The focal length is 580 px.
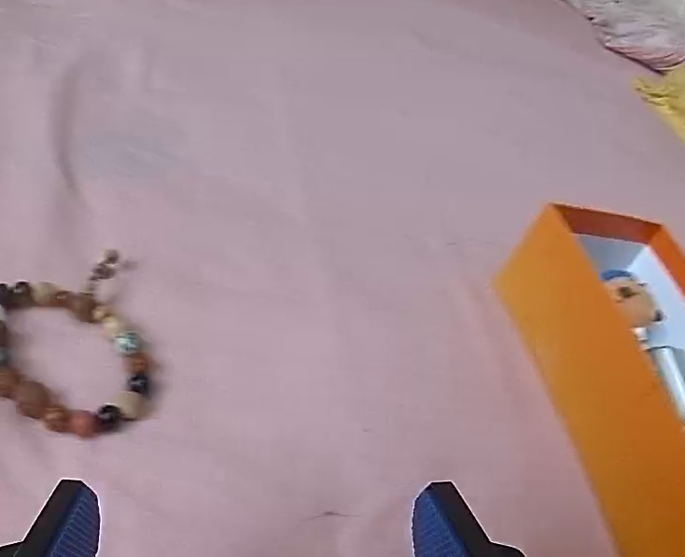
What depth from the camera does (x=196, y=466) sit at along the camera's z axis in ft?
0.635

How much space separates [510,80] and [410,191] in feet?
1.056

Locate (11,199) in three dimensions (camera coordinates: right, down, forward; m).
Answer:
(-0.160, -0.043, 0.248)

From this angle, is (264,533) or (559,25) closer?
(264,533)

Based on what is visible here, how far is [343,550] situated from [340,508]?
0.055 feet

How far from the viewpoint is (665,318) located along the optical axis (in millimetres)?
347

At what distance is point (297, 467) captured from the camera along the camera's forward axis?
0.684 feet

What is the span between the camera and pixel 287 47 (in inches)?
18.30

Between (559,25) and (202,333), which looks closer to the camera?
(202,333)

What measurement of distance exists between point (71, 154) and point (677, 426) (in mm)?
329

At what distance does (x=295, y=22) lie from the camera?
0.513 meters

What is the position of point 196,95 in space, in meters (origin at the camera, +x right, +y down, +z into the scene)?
(-0.094, -0.125, 0.364)

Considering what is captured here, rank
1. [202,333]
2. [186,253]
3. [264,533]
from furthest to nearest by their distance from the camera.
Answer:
[186,253] → [202,333] → [264,533]

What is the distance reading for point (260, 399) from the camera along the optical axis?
8.80 inches

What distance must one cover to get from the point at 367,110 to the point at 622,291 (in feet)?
0.734

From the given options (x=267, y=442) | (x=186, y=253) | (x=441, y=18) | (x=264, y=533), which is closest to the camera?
(x=264, y=533)

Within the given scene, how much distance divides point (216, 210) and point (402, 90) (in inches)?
9.90

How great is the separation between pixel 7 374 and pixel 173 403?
6.5 cm

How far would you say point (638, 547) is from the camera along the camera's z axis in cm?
22.4

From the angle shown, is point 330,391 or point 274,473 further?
point 330,391

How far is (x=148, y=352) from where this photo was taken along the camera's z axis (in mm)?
219

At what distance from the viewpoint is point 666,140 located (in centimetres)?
71.3

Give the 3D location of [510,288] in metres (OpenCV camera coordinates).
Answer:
(0.096, 0.004, 0.321)
